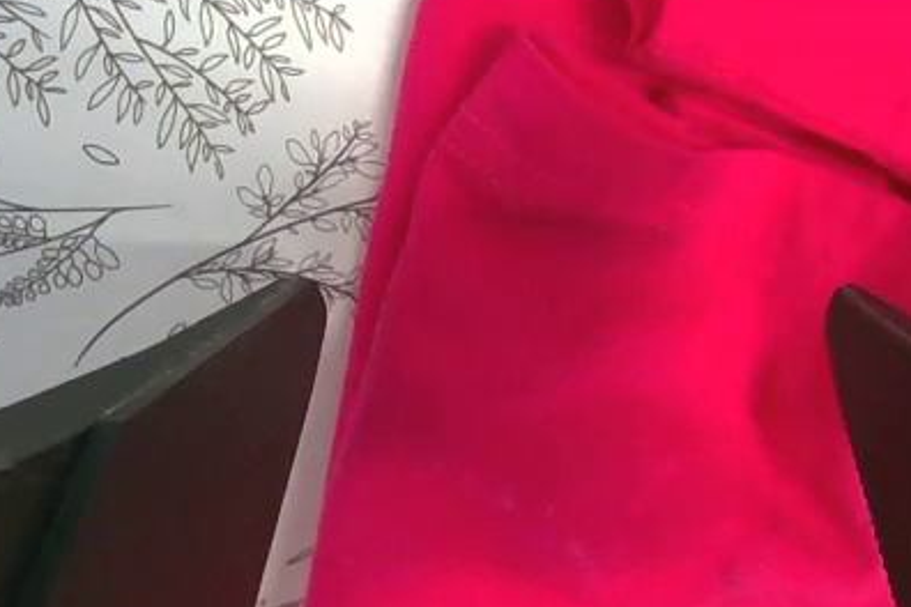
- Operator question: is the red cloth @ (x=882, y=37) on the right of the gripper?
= Yes
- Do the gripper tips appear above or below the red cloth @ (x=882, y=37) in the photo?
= Below
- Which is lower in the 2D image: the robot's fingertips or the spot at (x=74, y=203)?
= The robot's fingertips
